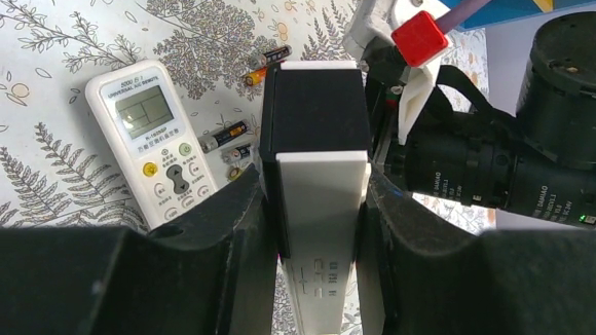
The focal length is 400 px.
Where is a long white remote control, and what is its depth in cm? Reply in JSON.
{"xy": [138, 110], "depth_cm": 22.9}
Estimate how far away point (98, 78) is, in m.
0.215
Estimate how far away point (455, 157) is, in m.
0.231
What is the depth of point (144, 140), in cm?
23.0
